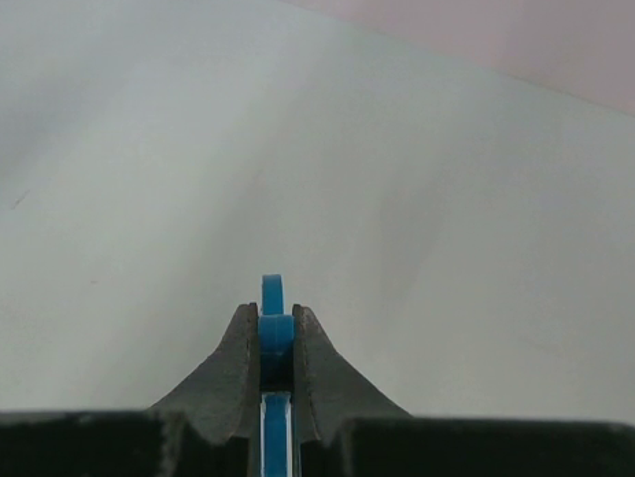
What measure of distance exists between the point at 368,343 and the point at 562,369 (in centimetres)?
15.6

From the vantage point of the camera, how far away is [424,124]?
0.57 metres

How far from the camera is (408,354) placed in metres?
0.43

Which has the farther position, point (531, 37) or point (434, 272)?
point (531, 37)

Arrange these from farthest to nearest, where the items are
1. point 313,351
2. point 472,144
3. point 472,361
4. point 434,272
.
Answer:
1. point 472,144
2. point 434,272
3. point 472,361
4. point 313,351

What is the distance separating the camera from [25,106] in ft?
1.83

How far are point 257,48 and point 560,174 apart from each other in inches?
14.00

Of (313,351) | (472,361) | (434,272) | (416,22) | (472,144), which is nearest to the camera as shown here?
(313,351)

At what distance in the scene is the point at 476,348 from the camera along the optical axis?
442 millimetres

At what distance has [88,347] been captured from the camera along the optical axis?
420 millimetres

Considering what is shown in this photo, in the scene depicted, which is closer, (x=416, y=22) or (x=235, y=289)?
(x=235, y=289)

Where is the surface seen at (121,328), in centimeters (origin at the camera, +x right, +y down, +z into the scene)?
(-16.3, 7.3, 43.0)

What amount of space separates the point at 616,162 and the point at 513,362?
0.26 meters

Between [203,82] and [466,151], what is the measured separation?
11.44 inches

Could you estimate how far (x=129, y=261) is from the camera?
0.46 metres

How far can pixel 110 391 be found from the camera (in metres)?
0.40

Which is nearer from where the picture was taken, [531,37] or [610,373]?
[610,373]

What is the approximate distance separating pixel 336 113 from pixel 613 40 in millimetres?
287

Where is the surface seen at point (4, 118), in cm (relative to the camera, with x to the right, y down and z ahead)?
(-33.2, -12.8, 54.7)

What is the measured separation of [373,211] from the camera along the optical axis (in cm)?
50.9

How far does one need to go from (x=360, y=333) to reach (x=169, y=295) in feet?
0.54

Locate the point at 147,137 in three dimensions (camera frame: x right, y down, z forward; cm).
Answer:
(-17.6, -10.4, 54.2)

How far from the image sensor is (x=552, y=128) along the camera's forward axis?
0.58 meters
